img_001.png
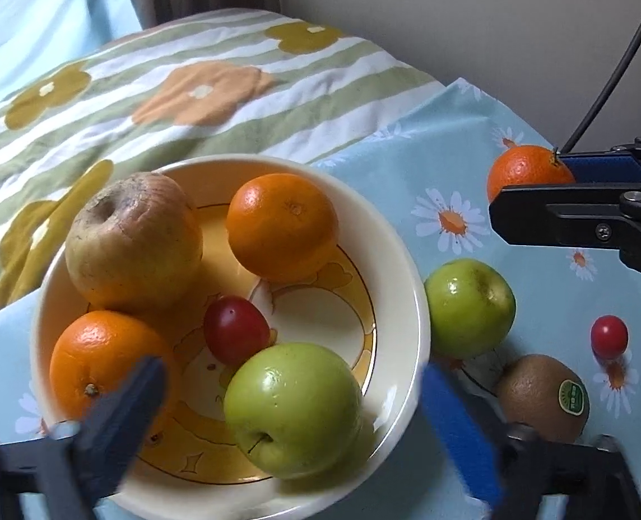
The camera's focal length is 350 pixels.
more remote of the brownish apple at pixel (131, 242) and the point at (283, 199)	point at (283, 199)
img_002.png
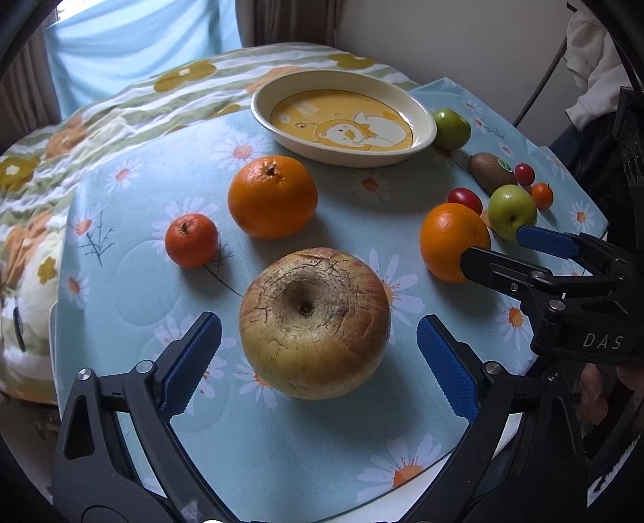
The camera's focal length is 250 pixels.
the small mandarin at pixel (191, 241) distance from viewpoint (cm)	14.1
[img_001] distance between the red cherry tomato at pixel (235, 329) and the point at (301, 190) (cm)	7.4
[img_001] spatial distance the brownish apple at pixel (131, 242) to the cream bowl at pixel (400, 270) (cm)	12.5
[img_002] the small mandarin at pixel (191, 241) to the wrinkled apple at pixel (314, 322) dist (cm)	9.8
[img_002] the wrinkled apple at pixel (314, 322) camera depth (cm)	9.3
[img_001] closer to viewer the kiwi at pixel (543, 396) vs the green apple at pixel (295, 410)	green apple
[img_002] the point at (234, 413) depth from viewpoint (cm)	11.4
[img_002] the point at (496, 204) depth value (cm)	17.9
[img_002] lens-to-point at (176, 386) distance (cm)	6.5
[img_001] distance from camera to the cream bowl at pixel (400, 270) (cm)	17.0
